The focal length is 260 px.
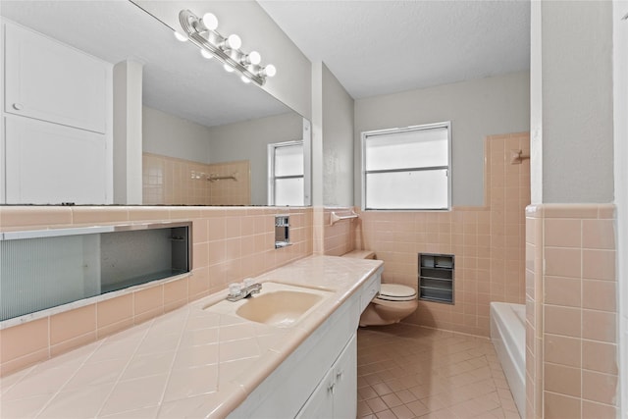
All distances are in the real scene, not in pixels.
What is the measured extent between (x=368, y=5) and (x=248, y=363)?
1989 mm

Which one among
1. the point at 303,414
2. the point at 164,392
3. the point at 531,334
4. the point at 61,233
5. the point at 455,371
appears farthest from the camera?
the point at 455,371

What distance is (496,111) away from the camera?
2.41 meters

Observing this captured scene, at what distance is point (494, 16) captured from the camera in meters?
1.72

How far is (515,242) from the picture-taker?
2.31m

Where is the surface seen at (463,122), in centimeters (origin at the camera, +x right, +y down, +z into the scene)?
(145, -84, 252)

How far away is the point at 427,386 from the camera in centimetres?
179

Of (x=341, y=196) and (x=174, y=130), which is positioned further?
(x=341, y=196)

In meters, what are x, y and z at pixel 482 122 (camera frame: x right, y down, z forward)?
(1.58, -0.82, 2.45)

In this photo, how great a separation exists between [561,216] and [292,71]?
1808 millimetres

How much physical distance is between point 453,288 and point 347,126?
1968mm

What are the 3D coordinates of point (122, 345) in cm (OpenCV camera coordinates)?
(-53, 37, 72)

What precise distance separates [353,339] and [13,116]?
145 cm

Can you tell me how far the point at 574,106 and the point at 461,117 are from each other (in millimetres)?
1763

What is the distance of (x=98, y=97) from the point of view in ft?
2.61

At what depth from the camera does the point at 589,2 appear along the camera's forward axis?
903 millimetres

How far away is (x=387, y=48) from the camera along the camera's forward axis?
6.75ft

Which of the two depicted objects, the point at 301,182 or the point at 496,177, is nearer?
the point at 301,182

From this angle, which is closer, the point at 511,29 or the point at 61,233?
the point at 61,233

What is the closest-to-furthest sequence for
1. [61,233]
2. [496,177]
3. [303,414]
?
[61,233] → [303,414] → [496,177]

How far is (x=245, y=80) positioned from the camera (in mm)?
1467

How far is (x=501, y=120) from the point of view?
238 centimetres

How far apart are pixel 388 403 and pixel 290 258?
3.57ft
